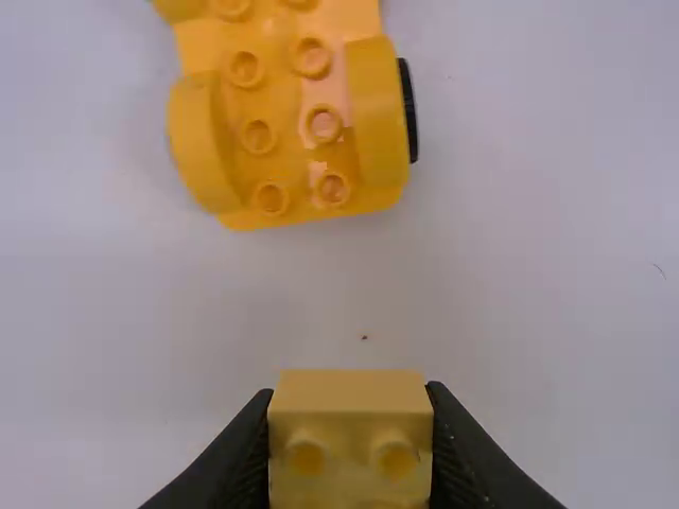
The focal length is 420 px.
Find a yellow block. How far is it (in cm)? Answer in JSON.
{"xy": [289, 132], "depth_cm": 10.3}
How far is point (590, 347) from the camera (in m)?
0.13
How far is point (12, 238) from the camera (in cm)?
13.8
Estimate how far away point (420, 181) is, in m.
0.12
